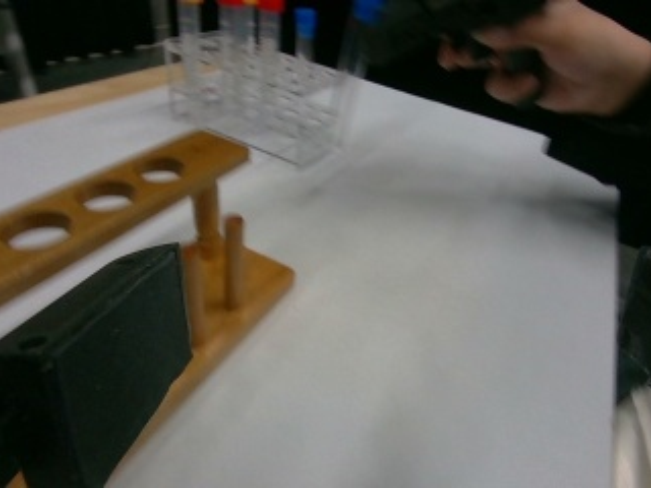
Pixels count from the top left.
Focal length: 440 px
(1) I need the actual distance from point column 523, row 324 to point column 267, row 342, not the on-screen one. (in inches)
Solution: Looks like 6.3 in.
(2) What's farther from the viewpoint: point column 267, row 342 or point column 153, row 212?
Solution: Point column 267, row 342 sits farther back.
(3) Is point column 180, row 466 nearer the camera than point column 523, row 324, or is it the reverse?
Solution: point column 180, row 466
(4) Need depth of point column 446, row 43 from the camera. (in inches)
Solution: Close to 12.2 in.
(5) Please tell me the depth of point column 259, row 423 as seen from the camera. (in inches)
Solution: 8.1 in, roughly.
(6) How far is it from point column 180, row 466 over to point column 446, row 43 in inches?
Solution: Roughly 11.9 in.
